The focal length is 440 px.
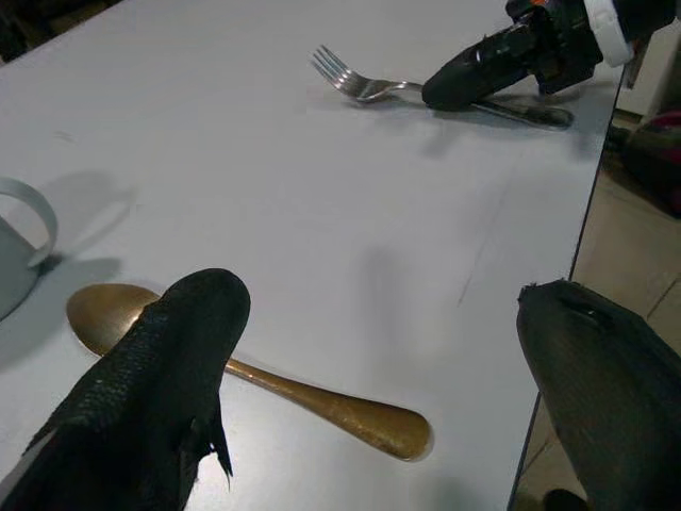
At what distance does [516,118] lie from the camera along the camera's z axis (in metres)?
0.276

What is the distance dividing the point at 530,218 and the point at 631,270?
911mm

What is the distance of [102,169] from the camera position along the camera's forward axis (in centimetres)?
32.8

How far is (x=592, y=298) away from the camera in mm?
82

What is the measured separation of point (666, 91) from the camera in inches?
44.82

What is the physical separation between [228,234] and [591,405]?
216 millimetres

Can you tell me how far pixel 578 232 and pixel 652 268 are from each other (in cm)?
93.9

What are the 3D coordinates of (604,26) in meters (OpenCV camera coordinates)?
(0.129, -0.114, 0.211)

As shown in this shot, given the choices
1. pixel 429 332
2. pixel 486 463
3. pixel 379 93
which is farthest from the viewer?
pixel 379 93

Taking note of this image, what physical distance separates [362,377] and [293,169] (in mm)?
152

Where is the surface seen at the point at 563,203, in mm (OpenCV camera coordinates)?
(115, -29, 224)

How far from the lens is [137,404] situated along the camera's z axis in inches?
2.34

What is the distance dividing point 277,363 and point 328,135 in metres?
0.169

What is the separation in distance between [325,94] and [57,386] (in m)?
0.257

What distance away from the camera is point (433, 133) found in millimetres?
281

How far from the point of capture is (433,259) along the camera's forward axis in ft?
0.713

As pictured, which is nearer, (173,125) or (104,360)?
(104,360)

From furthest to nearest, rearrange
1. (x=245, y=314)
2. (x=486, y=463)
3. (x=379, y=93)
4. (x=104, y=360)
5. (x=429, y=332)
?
(x=379, y=93) → (x=429, y=332) → (x=486, y=463) → (x=245, y=314) → (x=104, y=360)

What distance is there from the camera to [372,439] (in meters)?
0.166

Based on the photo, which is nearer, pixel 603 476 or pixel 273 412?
pixel 603 476

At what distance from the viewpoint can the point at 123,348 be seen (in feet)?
0.218

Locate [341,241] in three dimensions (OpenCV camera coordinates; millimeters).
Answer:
(-1, -10, 237)

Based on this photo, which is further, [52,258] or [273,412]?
[52,258]
